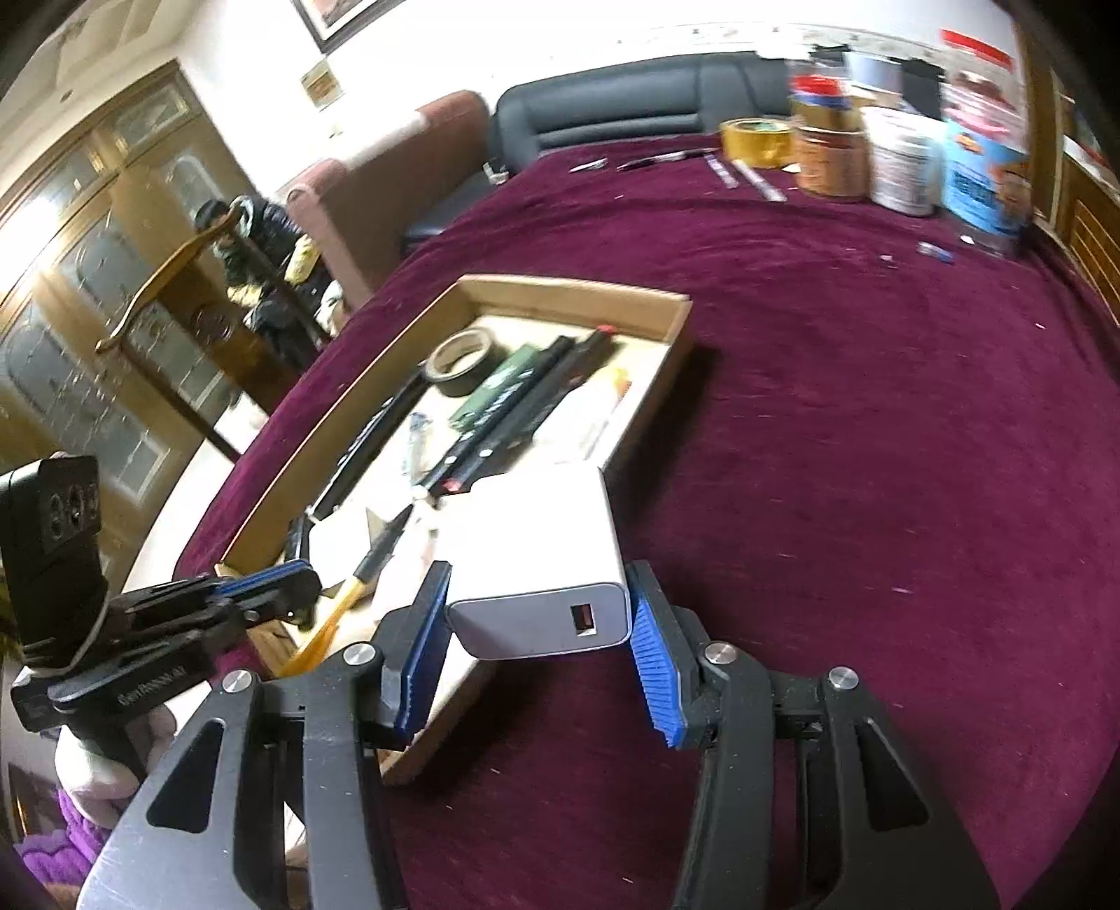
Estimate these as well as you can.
Prompt: Test: the white charger block @ column 530, row 544 width greater than 90 mm? Yes or no?
Response: no

Prompt: Which is further off, the white charger block @ column 530, row 544 or the dark maroon velvet cloth @ column 876, row 475?
Response: The dark maroon velvet cloth is deeper.

Prompt: How far is the white charger block @ column 530, row 544 away from the dark maroon velvet cloth @ column 876, row 475?
Response: ~178 mm

